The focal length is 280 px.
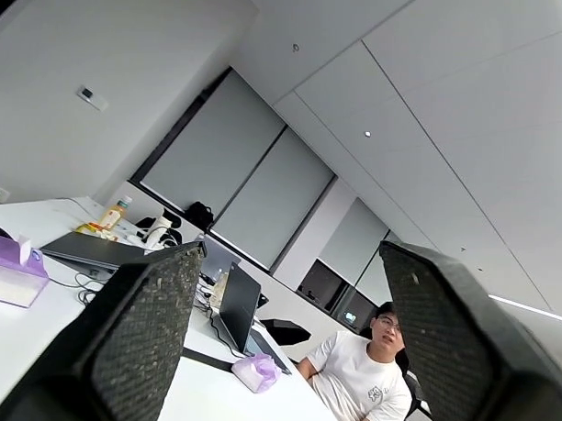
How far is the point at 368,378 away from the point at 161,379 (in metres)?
1.398

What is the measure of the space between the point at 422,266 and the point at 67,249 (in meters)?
0.913

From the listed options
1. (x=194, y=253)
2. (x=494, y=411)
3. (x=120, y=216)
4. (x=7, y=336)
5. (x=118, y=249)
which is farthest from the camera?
(x=120, y=216)

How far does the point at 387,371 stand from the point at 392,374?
27 mm

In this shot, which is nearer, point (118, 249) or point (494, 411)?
point (494, 411)

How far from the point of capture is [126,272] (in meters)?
0.067

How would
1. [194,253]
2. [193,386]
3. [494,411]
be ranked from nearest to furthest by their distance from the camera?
[494,411]
[194,253]
[193,386]

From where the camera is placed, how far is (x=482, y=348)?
50 mm

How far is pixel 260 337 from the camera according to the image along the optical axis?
46.18 inches

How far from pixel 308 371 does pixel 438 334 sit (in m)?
1.462

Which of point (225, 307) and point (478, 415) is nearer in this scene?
point (478, 415)

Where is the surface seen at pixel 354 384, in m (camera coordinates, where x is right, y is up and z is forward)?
(0.327, -0.783, 1.196)

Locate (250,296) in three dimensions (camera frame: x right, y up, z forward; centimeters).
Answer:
(-10.6, -29.8, 94.1)

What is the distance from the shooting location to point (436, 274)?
0.216ft

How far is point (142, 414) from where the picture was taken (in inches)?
2.43

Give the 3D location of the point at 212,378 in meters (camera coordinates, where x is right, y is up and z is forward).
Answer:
(-0.159, -0.390, 0.625)

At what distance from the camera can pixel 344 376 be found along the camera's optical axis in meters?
1.231

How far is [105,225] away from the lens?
112.9 centimetres

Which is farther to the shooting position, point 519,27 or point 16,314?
point 519,27

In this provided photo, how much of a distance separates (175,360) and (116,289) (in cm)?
3.2

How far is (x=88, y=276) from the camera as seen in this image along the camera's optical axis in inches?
28.34

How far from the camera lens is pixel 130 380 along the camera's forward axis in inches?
2.26
